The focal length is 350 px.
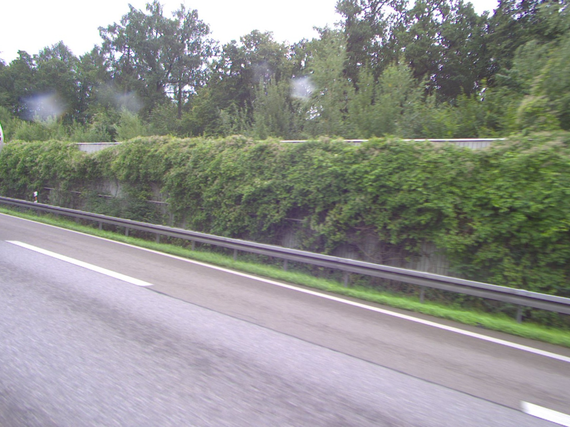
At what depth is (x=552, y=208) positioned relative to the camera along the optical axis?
26.0 feet

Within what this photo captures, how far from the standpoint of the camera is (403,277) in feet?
27.5

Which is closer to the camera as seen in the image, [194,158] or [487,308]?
[487,308]

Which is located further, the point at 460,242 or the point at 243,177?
the point at 243,177

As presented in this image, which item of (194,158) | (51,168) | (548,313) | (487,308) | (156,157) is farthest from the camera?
(51,168)

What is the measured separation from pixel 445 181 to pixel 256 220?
21.9ft

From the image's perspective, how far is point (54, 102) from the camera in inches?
2637

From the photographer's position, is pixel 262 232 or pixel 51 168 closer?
pixel 262 232

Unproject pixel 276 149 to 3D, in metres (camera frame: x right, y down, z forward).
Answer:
(-0.29, -2.17, 12.60)

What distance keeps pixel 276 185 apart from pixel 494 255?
6.89 m

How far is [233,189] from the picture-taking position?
13.4m

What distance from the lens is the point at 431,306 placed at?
304 inches

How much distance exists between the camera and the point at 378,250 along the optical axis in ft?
35.2

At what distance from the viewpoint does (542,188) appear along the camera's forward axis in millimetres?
8107

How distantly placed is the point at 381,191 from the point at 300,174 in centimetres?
277

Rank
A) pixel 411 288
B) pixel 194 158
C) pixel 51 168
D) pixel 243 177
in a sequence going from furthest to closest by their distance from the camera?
pixel 51 168, pixel 194 158, pixel 243 177, pixel 411 288

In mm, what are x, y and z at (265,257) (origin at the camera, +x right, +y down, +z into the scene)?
(-719, 1590, 13006)

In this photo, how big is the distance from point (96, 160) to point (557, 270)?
64.4 ft

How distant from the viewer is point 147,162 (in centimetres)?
1638

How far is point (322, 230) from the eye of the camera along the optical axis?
11.2 m

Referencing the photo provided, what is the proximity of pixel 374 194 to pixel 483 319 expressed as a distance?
4.58 m

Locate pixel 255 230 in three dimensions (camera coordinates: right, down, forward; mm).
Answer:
(-1126, 610, 13379)

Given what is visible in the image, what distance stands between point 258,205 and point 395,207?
5.03m
